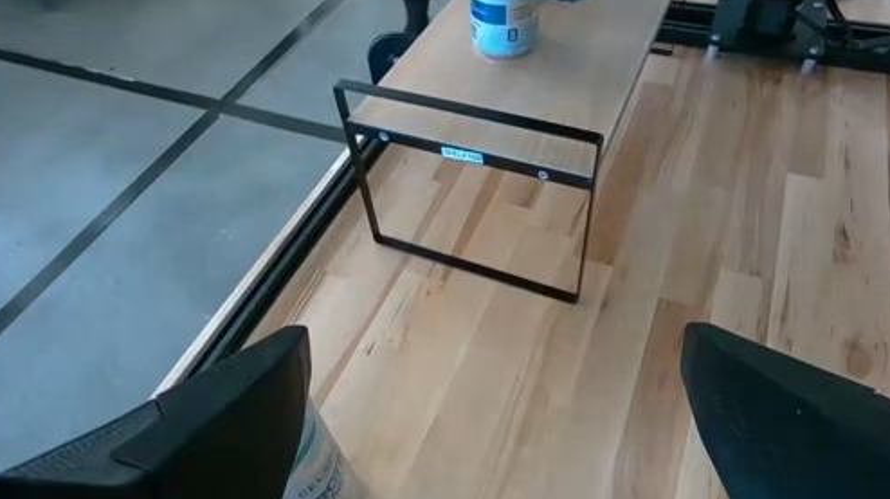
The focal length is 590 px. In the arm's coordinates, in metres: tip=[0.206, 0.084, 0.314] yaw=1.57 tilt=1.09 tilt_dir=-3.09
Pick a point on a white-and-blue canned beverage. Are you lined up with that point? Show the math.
White-and-blue canned beverage: at (507, 6)
Where the gripper would land, going straight down: below the picture
Error right in the picture ≈ 0.026 m
Error up in the picture ≈ 0.388 m
Picture right, in the arm's axes = (cos(yaw), sin(yaw)) = (cos(1.57), sin(1.57)) = (0.001, 1.000)
Picture up, in the arm's axes = (-sin(yaw), cos(yaw)) = (-1.000, 0.001)
Move = error right * picture right + error up * picture up = 0.026 * (0.001, 1.000) + 0.388 * (-1.000, 0.001) = (-0.388, 0.026) m
Goal = tip + move = (0.206, 0.084) + (-0.388, 0.026) = (-0.182, 0.110) m
Distance to move = sqrt((-0.388)^2 + 0.026^2) = 0.389 m
Lined up (within 0.02 m)? 0.389 >= 0.02, so no
